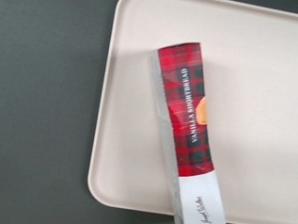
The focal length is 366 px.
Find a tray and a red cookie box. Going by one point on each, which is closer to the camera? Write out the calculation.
Tray: pixel (293, 116), depth: about 44.5 cm
Red cookie box: pixel (190, 133), depth: about 32.7 cm
Compare the depths: 32.7 < 44.5
Closer to the camera: red cookie box
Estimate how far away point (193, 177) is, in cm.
33.4
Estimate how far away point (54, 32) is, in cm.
41.7
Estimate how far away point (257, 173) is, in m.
0.46
